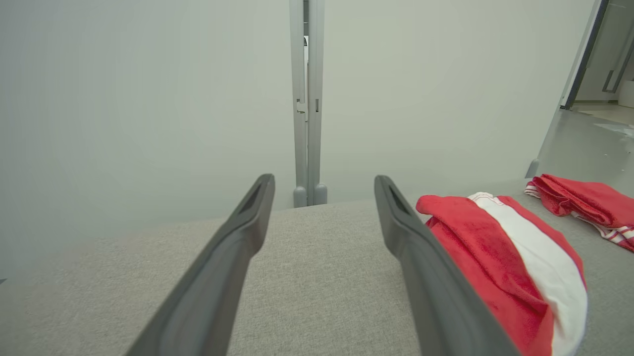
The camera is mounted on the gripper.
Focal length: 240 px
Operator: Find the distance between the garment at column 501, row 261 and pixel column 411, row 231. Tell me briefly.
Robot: I'd say 7.6 inches.
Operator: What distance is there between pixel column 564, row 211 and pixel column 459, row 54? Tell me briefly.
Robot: Estimated: 19.8 inches.
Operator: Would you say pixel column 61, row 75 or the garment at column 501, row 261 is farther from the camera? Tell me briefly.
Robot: Pixel column 61, row 75 is the more distant one.
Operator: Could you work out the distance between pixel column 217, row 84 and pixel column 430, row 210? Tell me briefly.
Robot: Best guess: 20.8 inches.
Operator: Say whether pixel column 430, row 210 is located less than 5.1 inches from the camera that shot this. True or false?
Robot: false
